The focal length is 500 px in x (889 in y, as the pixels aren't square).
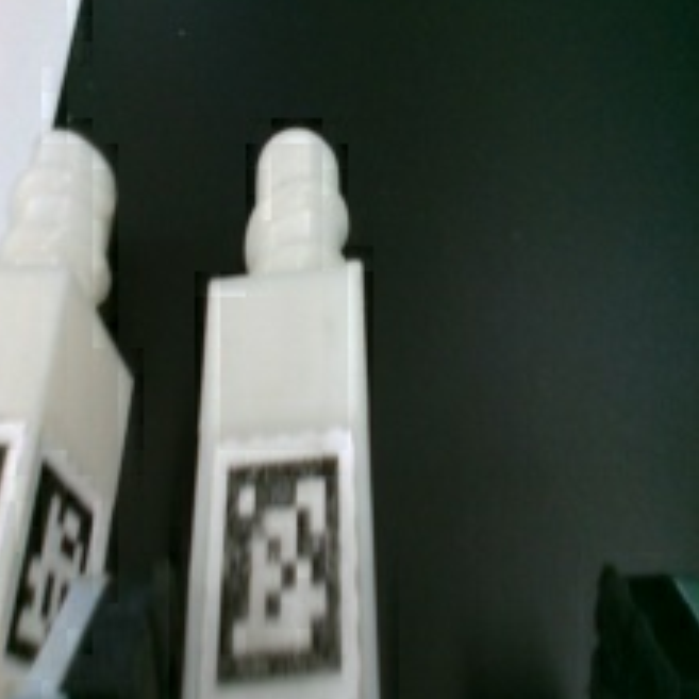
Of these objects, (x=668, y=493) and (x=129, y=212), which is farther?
(x=129, y=212)

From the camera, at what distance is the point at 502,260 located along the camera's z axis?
0.130 m

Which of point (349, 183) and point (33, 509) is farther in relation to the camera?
point (349, 183)

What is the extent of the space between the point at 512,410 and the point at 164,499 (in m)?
0.082

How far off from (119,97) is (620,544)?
0.153m

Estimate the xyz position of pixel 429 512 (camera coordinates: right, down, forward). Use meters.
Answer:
(0.018, 0.021, 0.113)

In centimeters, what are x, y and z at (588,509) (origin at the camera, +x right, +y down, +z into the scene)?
(5.2, 2.0, 11.1)

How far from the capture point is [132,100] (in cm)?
15.6

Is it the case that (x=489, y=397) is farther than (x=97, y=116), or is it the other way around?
(x=97, y=116)

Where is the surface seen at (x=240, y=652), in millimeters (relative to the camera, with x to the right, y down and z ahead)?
(-17, 27, 80)

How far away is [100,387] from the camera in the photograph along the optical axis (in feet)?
0.366

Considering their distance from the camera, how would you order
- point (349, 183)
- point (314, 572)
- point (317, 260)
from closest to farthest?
point (314, 572) → point (317, 260) → point (349, 183)

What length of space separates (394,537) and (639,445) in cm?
5.7

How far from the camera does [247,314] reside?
96mm

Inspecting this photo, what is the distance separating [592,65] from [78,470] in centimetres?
14.5

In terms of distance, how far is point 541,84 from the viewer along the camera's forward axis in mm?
145

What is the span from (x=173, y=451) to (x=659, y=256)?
123mm

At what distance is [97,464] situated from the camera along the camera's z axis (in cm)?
11.1

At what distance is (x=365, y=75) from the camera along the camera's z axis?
0.151m

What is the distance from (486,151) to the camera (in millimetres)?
140

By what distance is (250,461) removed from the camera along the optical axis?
3.46 inches

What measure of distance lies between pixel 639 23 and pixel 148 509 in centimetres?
15.4

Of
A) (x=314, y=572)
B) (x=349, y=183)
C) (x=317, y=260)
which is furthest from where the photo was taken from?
(x=349, y=183)
